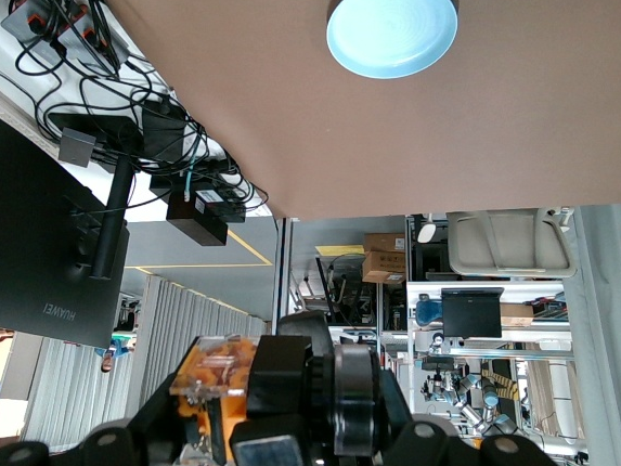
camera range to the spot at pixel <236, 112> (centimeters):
84.1
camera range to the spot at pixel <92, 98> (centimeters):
83.9
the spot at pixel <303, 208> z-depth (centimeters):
130.0
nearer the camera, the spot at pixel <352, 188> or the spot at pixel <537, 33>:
spot at pixel <537, 33>
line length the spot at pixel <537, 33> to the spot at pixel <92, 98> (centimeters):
80.8
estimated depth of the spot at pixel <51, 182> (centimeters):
81.2
